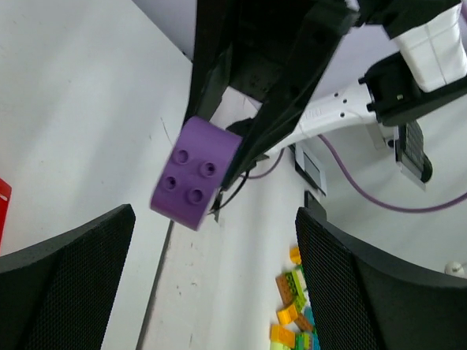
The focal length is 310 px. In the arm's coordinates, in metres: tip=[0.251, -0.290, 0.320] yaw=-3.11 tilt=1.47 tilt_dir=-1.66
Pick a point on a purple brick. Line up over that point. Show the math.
Purple brick: pixel (196, 172)
Going straight down, the gripper lands at: (4, 287)
Error right in the image ≈ -0.003 m
Error up in the image ≈ 0.024 m
Image right, in the arm's axes = (cos(yaw), sin(yaw)) = (cos(-3.11), sin(-3.11)) = (-1.000, -0.032)
Image up, in the arm's axes = (-sin(yaw), cos(yaw)) = (0.032, -1.000)
Move = error right × image right + error up × image up = -0.003 × (-1.000, -0.032) + 0.024 × (0.032, -1.000) = (0.004, -0.024) m
Goal = tip + move = (0.251, -0.290) + (0.004, -0.024) = (0.255, -0.314) m
Length of the move = √(0.004² + (-0.024)²) = 0.024 m
Lined up before the move (within 0.02 m)? 0.024 ≥ 0.02, so no
